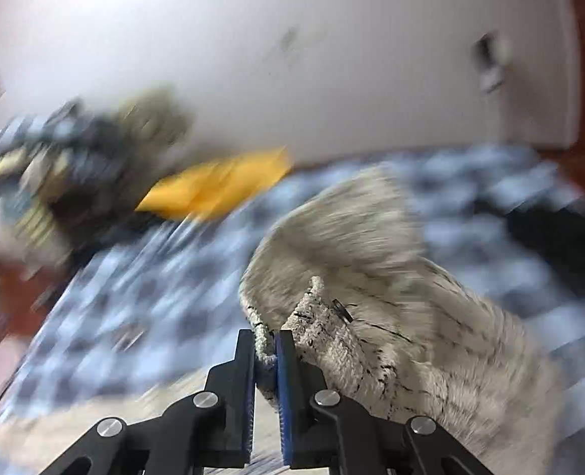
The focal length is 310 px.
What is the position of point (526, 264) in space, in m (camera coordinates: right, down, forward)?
(0.490, 0.043, 0.507)

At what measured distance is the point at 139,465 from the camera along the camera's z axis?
0.050m

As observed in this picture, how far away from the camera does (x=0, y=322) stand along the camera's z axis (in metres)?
1.355

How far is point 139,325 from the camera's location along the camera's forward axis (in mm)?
585

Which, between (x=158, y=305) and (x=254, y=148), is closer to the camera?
(x=158, y=305)

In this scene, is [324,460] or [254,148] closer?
[324,460]

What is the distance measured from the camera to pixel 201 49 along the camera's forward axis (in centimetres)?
157.6

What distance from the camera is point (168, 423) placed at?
0.191 ft

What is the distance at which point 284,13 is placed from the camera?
1.505 m

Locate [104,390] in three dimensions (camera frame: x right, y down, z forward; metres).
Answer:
(-0.351, 0.286, 0.453)

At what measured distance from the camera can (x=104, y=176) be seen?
143.9 centimetres

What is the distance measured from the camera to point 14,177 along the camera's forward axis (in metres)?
1.018

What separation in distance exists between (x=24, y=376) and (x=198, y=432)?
2.707ft

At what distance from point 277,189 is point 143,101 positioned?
1224 millimetres

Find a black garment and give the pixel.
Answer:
[565,241]

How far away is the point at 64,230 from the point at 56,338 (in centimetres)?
97.2

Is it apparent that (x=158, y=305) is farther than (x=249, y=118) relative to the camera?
No

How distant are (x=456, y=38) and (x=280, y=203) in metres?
1.755
